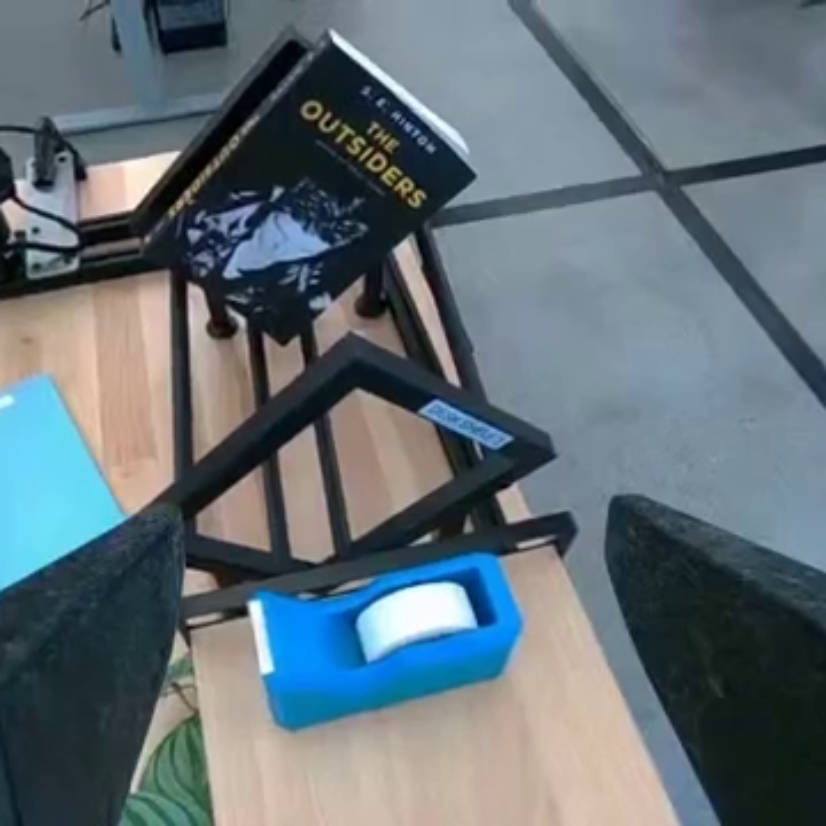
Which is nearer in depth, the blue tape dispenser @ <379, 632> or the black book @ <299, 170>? blue tape dispenser
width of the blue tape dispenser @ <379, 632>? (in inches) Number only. 2.2
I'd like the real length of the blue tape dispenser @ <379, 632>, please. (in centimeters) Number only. 11.9
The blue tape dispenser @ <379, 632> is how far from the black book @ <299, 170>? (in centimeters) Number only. 32.3
